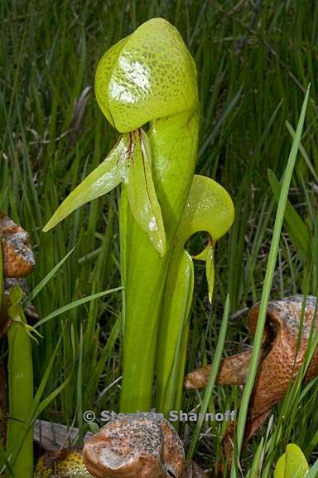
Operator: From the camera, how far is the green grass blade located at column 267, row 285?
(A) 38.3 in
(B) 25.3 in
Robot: A
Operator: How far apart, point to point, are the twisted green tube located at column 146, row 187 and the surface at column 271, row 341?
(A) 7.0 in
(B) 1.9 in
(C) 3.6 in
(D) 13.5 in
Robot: A
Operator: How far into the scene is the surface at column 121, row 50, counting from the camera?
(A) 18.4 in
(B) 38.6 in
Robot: B
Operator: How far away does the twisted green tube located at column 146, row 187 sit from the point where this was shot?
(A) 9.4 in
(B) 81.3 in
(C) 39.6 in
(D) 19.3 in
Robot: C
